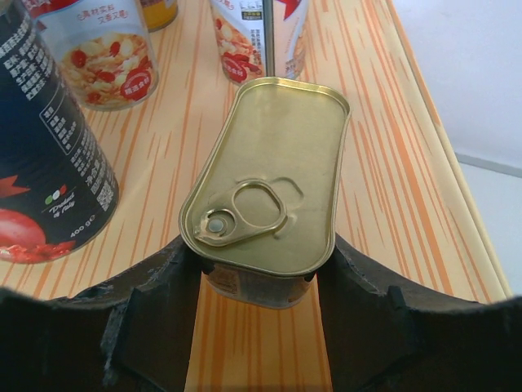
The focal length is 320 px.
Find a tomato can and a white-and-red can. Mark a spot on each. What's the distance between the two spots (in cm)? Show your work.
Tomato can: pixel (59, 185), depth ≈ 13.2 cm
White-and-red can: pixel (259, 33), depth ≈ 19.5 cm
Gap in the image plane ≈ 12.7 cm
Depth gap = 19.5 − 13.2 = 6.3 cm
Total distance = √(gap in the image plane² + depth gap²) = √(12.7² + 6.3²) = 14.2 cm
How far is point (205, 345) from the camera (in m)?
0.134
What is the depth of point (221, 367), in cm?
12.9
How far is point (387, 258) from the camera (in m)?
0.155
